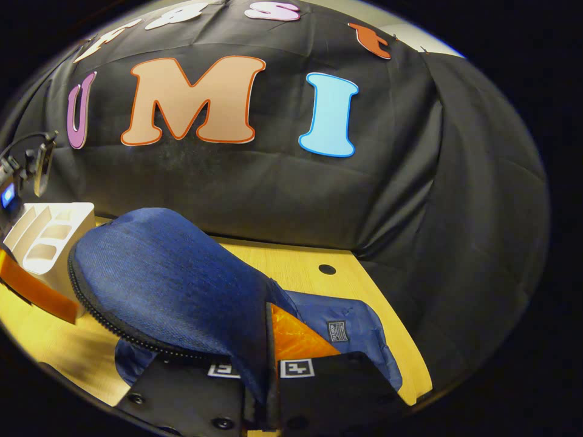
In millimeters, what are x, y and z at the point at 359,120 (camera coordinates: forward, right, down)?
(504, 218, -334)

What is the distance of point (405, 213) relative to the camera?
2.142 feet

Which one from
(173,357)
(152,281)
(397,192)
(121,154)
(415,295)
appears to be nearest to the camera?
(173,357)

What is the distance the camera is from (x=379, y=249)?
0.697 metres

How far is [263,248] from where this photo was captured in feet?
1.856

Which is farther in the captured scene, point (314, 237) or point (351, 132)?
point (314, 237)

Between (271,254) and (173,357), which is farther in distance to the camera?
(271,254)

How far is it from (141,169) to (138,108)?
19.8 centimetres

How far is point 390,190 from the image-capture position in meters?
0.609

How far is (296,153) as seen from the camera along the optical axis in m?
0.494

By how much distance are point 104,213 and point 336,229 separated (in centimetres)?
83.2

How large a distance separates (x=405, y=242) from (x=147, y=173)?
3.156 ft

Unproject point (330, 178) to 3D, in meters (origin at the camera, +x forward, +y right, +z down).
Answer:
(0.541, 0.113, -0.127)

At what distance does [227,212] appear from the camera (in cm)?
52.7

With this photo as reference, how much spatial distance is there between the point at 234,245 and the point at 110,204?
0.471 meters

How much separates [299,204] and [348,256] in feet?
0.857

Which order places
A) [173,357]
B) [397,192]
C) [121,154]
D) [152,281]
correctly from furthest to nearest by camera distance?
[397,192] → [121,154] → [152,281] → [173,357]

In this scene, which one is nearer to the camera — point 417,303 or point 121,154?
point 121,154

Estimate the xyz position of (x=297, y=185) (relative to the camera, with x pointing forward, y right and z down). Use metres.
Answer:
(0.527, 0.019, -0.102)

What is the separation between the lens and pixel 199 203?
500 mm

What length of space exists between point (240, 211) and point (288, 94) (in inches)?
15.46

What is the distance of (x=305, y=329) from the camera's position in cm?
10.5

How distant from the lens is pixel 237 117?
0.417 metres
